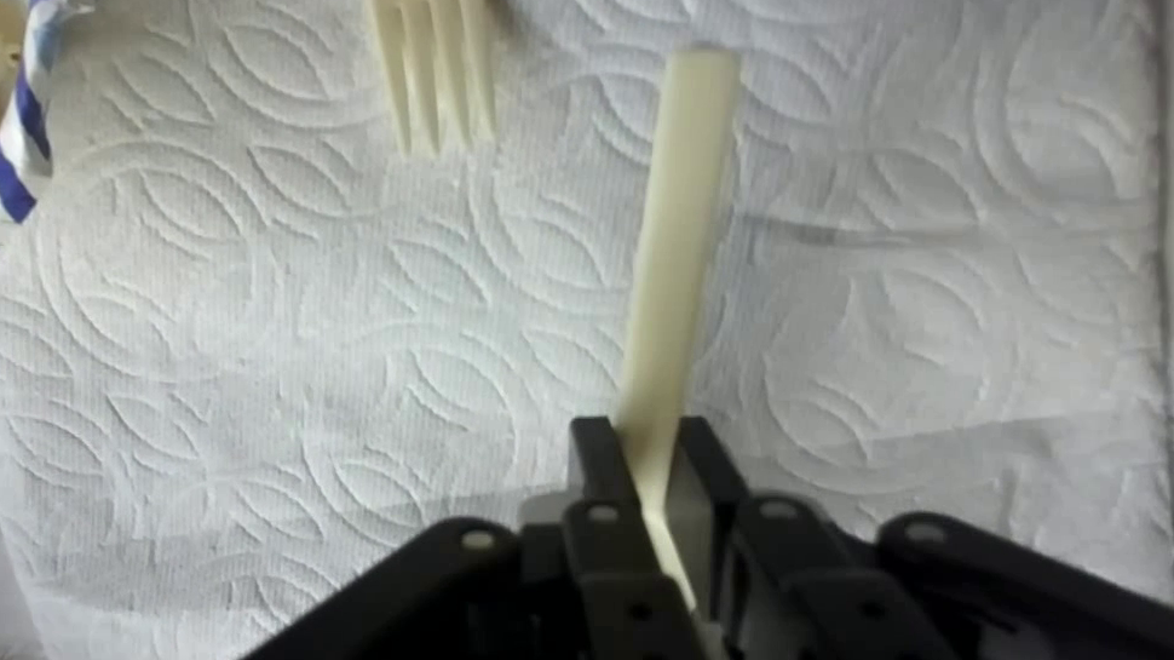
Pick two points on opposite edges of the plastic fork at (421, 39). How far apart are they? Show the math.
Physical size: about 2.5 cm
Edges: (376, 49), (491, 25)
Size in the image = sqrt((491 - 376)^2 + (49 - 25)^2) = 117 px
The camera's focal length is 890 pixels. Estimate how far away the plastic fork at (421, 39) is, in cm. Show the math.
Depth = focal length * physical size / size in the image = 890 * 2.5 / 117 = 19.0 cm
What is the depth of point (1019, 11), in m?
0.17
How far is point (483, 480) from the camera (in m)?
0.22
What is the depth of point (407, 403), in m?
0.21
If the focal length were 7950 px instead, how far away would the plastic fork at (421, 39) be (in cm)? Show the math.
Depth = focal length * physical size / size in the image = 7950 * 2.5 / 117 = 169.9 cm
